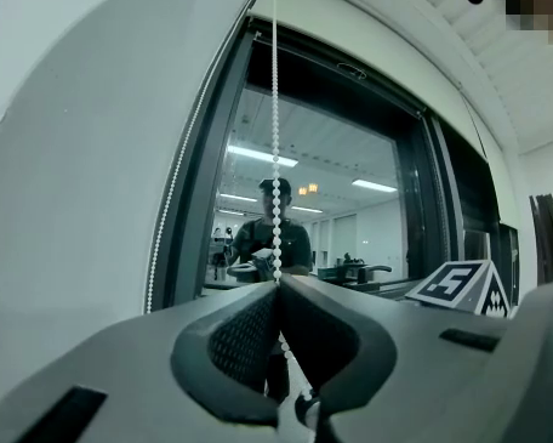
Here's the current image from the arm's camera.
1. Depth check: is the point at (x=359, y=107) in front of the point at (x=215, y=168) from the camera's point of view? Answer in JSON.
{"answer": false}
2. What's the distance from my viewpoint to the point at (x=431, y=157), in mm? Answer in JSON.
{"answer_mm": 587}
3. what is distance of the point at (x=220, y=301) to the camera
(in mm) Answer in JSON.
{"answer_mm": 81}
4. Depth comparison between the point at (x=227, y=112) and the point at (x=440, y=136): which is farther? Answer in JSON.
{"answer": "point at (x=440, y=136)"}
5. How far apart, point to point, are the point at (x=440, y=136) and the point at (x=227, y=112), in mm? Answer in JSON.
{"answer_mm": 869}
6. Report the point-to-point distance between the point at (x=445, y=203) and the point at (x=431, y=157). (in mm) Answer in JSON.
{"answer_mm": 199}
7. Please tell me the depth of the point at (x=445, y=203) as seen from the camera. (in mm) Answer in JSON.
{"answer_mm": 554}
